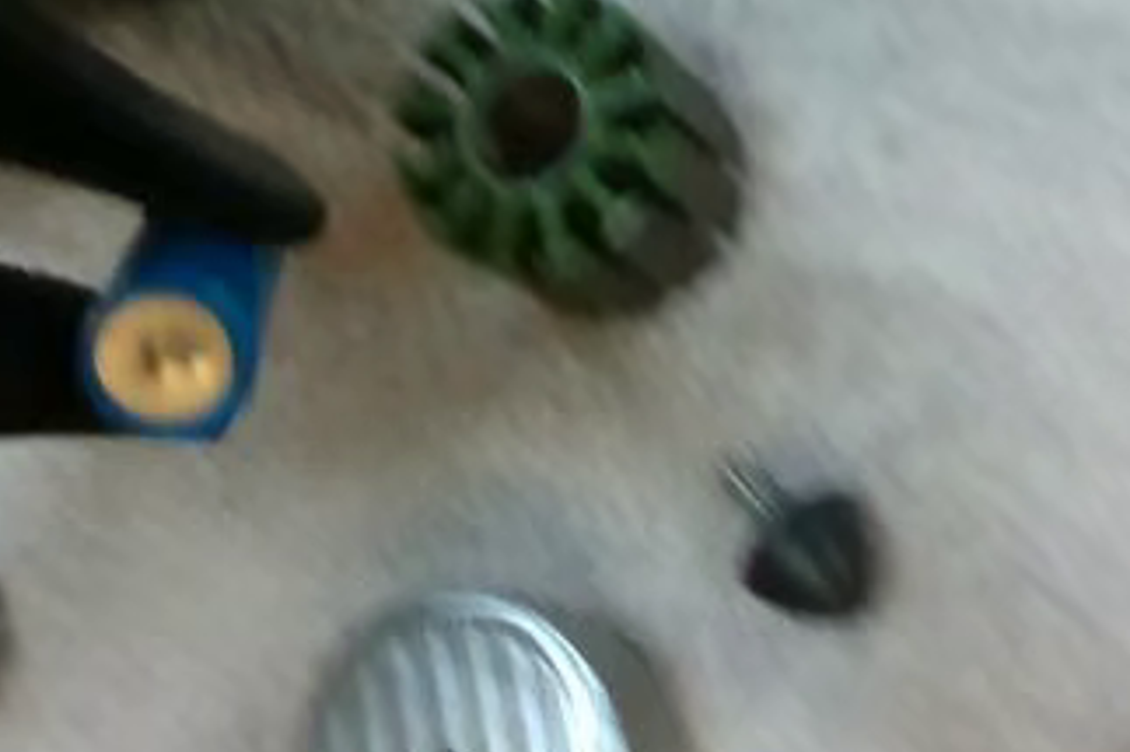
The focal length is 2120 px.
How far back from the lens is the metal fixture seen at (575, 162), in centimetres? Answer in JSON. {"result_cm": 27.9}
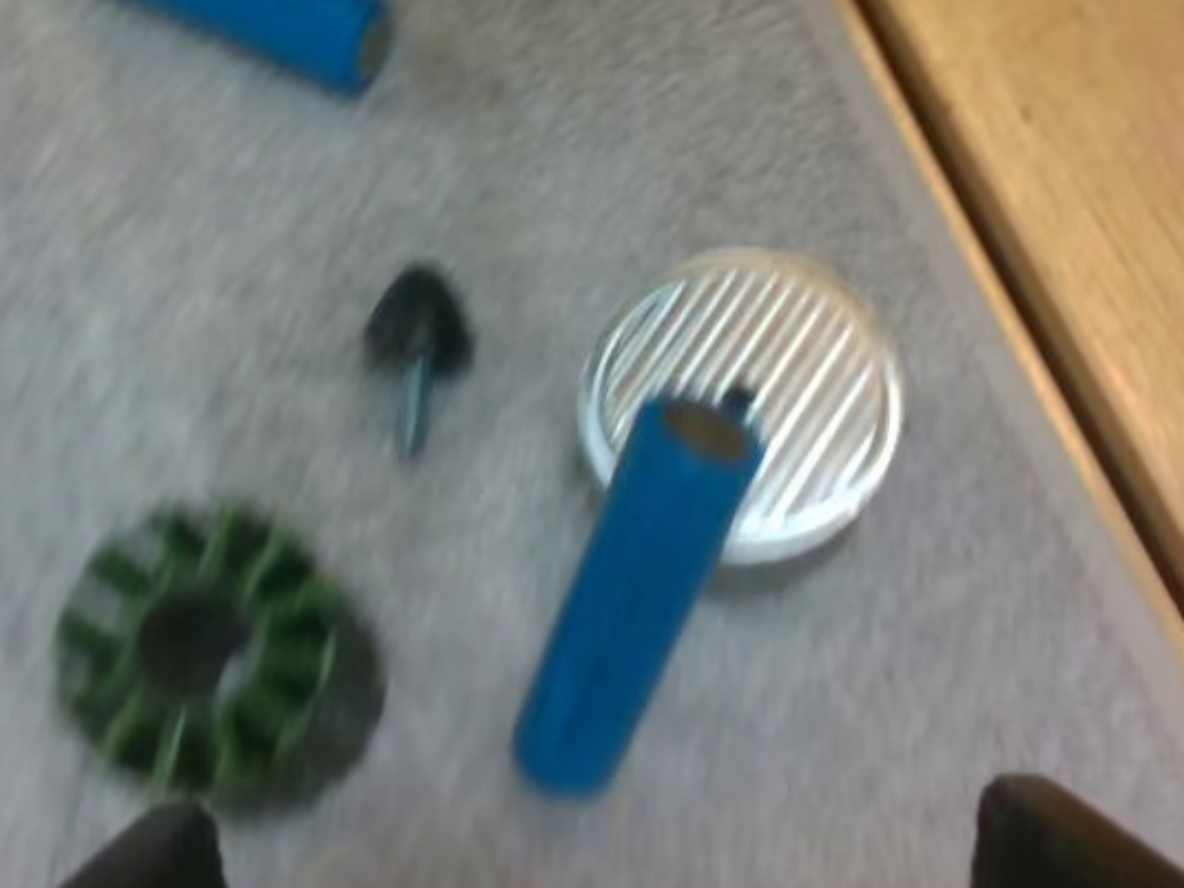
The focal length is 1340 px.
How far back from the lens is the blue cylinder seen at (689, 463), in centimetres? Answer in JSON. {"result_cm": 17.1}
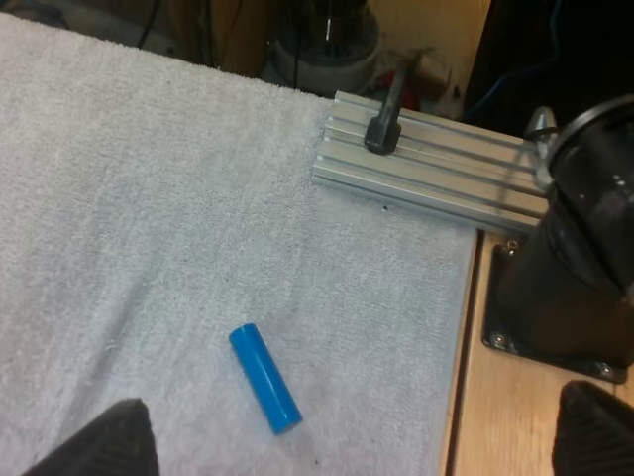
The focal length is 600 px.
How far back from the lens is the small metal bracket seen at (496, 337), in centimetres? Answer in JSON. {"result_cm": 38.0}
